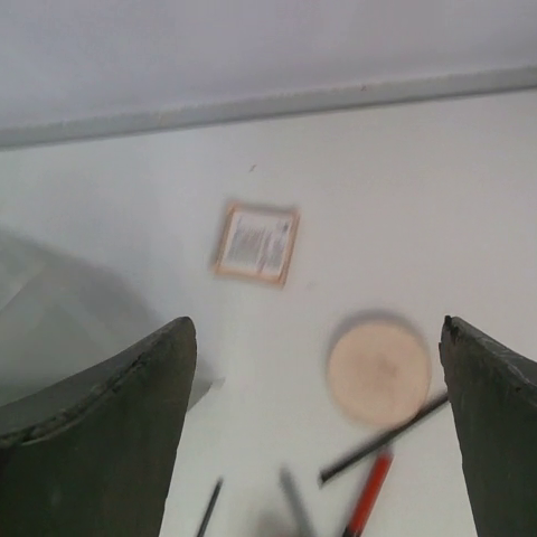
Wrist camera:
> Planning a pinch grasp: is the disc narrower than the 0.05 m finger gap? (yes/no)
no
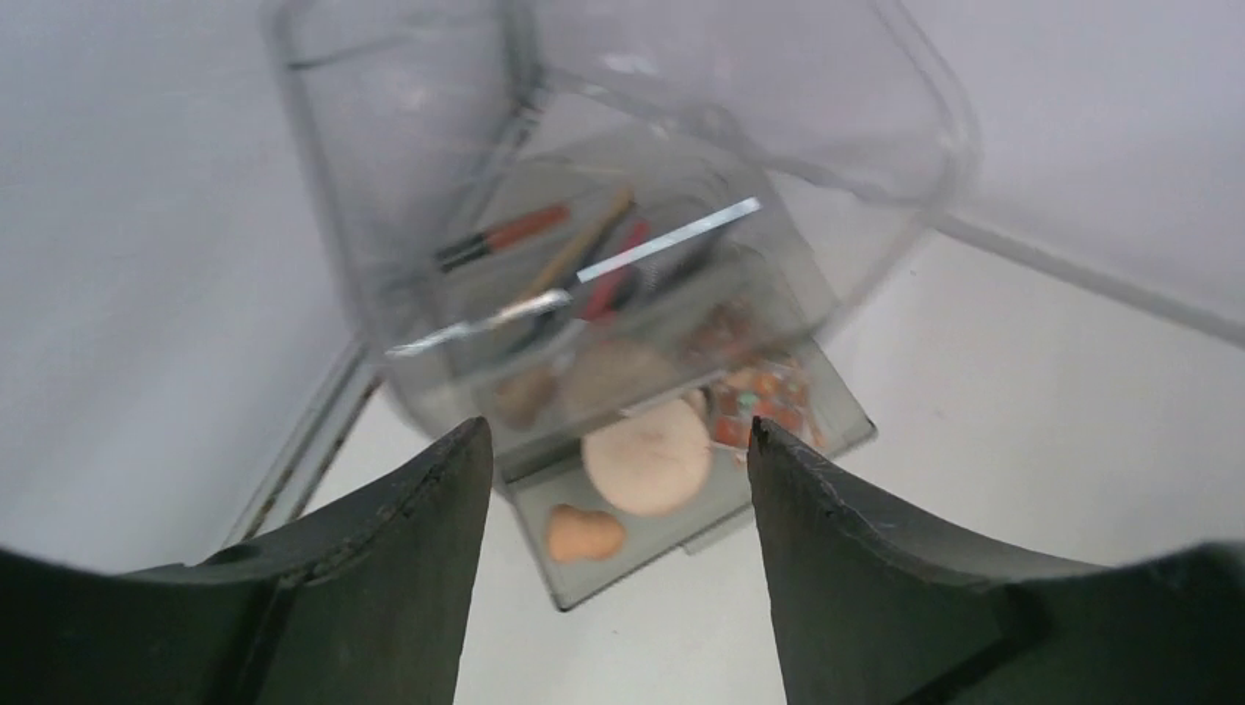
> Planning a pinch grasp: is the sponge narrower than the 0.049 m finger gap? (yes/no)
yes
